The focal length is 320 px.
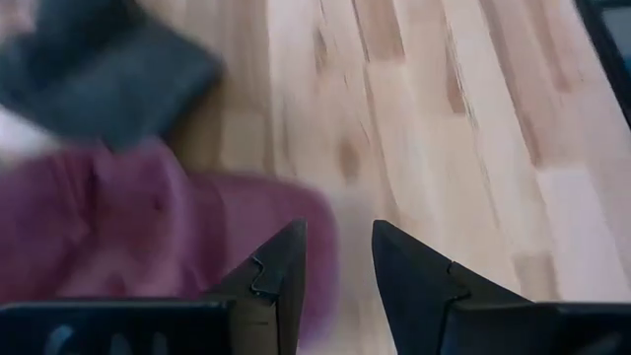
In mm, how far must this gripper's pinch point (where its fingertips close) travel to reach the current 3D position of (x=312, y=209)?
119

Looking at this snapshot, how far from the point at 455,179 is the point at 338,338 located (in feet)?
0.518

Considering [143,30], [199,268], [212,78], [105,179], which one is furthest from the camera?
[212,78]

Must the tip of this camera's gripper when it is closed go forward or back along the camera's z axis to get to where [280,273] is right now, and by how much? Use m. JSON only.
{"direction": "back", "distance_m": 0.041}

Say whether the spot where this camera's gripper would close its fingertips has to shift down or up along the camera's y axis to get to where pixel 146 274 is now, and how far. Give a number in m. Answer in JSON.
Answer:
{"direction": "down", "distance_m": 0.043}

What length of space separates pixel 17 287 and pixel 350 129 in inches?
10.19

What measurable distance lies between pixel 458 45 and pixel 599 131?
0.476ft

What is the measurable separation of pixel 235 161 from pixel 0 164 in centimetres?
20.9

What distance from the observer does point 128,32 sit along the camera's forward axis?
0.254 metres

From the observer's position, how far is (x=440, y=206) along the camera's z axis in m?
0.261

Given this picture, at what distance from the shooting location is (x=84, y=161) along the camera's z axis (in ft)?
0.736

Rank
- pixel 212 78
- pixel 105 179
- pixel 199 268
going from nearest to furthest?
1. pixel 199 268
2. pixel 105 179
3. pixel 212 78

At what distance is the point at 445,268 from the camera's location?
2.77 inches

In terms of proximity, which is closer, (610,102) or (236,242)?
(236,242)

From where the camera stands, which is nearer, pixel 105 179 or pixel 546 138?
pixel 105 179

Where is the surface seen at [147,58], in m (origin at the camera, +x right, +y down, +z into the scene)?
(-0.133, -0.095, 0.248)

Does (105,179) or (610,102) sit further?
(610,102)

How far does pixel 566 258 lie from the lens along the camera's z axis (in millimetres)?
246

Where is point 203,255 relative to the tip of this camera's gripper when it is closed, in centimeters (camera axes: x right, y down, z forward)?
(-8.1, 2.8, 8.7)

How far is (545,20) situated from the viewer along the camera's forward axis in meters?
0.317

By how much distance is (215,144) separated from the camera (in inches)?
11.12

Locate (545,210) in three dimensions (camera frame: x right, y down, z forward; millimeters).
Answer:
(186, 25, 258)

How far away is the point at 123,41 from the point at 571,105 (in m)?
0.387

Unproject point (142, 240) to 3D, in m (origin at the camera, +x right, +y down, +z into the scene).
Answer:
(-0.124, 0.042, 0.225)

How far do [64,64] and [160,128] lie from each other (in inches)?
3.35

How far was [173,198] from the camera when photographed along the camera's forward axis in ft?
0.710

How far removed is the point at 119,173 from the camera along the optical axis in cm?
22.5
